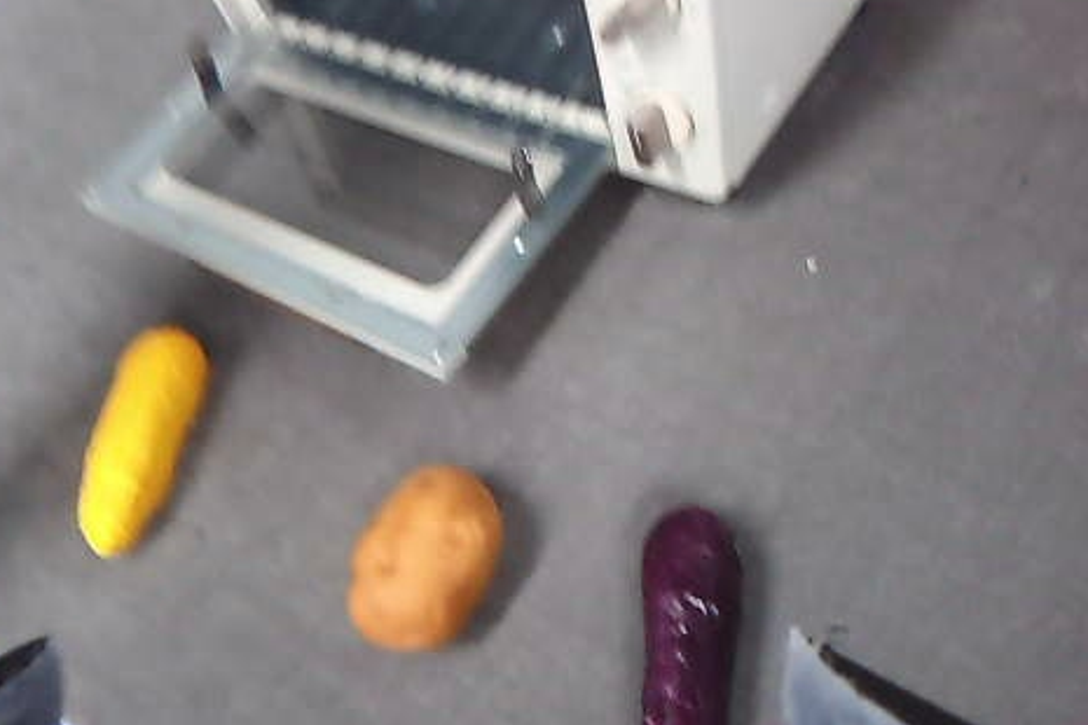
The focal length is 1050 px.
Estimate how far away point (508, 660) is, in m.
0.498
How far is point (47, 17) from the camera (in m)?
0.824
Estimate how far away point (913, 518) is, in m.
0.474
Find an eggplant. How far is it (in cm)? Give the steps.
Location: (689, 667)
Opposite edges: (641, 707), (728, 710)
Apparent size = √((728 − 641)² + (710 − 707)²) = 87 px
Actual size ≈ 3.5 cm
Depth = focal length × actual size / apparent size = 1050 × 3.5 / 87 = 42.2 cm
